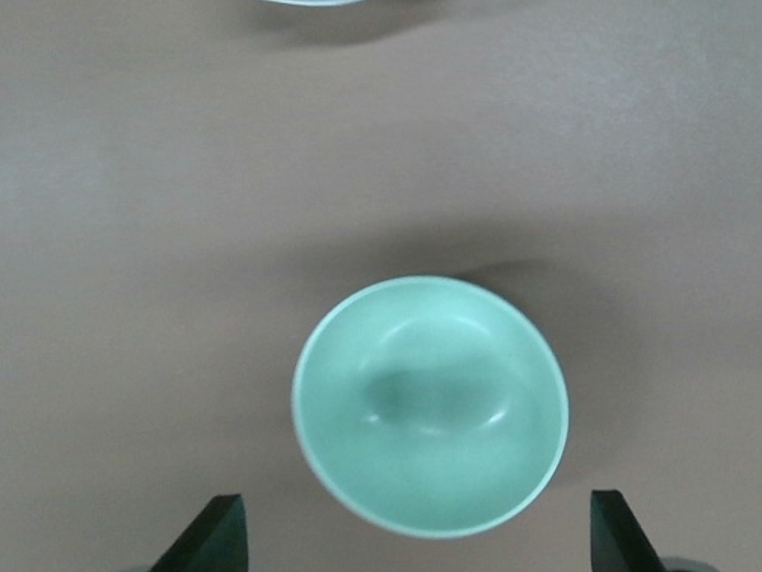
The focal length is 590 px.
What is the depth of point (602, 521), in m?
0.14
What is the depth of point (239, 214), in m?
0.32
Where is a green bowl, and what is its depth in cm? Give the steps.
Pixel: (431, 400)
Endpoints: (294, 407), (567, 407)
Size in the image = 567 - 294 = 273 px
Actual size ≈ 13.6 cm
Depth = focal length × actual size / size in the image = 590 × 13.6 / 273 = 29.4 cm
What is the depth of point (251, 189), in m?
0.32
